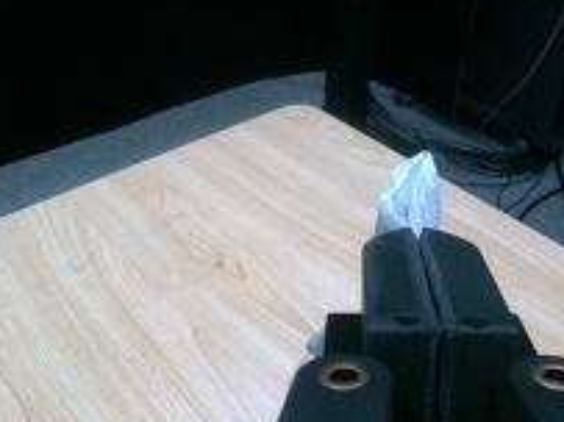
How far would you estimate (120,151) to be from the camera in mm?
1620

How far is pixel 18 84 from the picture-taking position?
1389 millimetres

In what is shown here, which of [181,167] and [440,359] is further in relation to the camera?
[181,167]

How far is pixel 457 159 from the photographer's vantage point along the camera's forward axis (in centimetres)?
164.8

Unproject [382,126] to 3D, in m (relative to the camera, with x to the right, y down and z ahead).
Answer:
(0.292, -0.243, 1.743)

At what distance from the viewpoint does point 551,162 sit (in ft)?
5.36

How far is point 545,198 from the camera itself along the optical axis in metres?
1.51

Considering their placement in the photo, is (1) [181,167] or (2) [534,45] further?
(2) [534,45]

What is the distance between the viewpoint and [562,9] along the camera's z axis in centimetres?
129.8

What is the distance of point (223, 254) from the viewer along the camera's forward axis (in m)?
0.42

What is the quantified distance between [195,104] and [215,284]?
1.47 metres

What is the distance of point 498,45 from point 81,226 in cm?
127.5

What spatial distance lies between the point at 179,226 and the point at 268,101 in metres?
1.44

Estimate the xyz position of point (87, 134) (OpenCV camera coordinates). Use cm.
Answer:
(-45.3, -17.7, 150.9)

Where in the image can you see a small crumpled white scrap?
(407, 195)

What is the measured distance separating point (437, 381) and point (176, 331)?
11.99 inches

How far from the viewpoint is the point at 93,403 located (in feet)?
1.07

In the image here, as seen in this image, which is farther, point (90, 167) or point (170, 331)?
point (90, 167)
